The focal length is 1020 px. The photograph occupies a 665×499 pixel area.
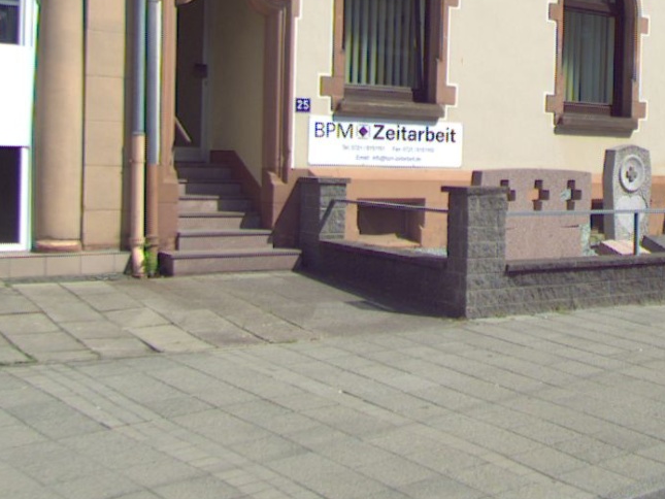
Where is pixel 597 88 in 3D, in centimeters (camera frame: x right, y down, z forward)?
(344, -201, 1288)

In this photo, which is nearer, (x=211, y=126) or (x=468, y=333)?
(x=468, y=333)

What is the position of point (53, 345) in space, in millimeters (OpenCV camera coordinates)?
(-1808, 599, 7149)

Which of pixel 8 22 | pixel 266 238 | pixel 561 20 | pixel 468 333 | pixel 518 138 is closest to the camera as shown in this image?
pixel 468 333

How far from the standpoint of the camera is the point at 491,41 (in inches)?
466

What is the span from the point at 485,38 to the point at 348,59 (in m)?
1.64

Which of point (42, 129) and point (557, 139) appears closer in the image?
point (42, 129)

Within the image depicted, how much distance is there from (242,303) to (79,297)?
129 cm

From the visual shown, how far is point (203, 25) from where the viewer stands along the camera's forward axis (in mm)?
10866

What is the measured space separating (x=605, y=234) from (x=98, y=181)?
542cm

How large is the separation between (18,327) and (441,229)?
11.9ft

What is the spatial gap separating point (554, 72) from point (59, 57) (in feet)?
21.2

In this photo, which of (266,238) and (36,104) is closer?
(36,104)

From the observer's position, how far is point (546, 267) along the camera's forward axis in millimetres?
8651

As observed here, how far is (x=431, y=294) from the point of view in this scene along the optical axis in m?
8.14

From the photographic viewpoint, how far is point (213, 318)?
26.4 feet

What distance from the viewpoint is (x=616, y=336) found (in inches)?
304

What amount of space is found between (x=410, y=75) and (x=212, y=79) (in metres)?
2.24

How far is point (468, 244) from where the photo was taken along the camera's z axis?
30.9 feet

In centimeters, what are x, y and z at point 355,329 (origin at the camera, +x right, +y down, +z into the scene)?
(19, 57, 774)

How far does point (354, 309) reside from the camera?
28.2ft

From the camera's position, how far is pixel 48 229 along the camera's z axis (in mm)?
9699

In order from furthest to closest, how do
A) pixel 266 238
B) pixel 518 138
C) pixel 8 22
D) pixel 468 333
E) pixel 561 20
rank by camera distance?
pixel 561 20 → pixel 518 138 → pixel 266 238 → pixel 8 22 → pixel 468 333
